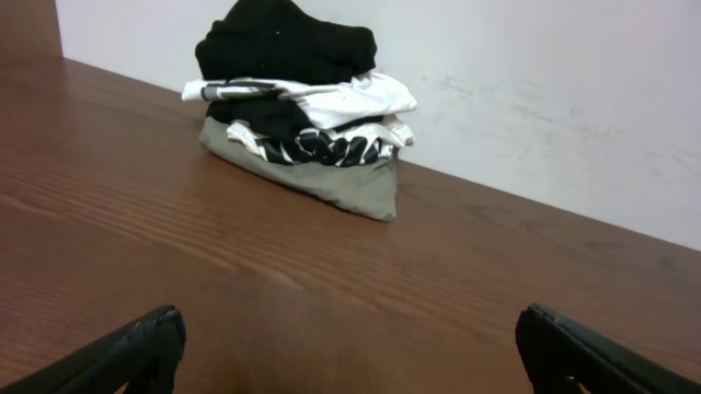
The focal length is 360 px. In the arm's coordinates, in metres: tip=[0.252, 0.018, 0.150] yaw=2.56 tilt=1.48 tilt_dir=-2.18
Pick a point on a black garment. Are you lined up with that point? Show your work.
Black garment: at (287, 47)
Going straight down, the gripper lands: below the picture
Offset right in the picture ≈ -0.080 m
Offset up in the picture ≈ 0.390 m
Picture right, in the arm's axes = (cos(yaw), sin(yaw)) = (cos(2.56), sin(2.56)) = (-0.836, 0.549)
Picture up, in the arm's axes = (-sin(yaw), cos(yaw)) = (-0.549, -0.836)
Move = offset right * picture right + offset up * picture up = -0.080 * (-0.836, 0.549) + 0.390 * (-0.549, -0.836) = (-0.147, -0.370) m
New position = tip + move = (0.252, 0.018) + (-0.147, -0.370) = (0.105, -0.352) m
Length of the move = sqrt((-0.147)^2 + (-0.370)^2) = 0.398 m
Lined up (within 0.02 m)? 0.398 >= 0.02, so no
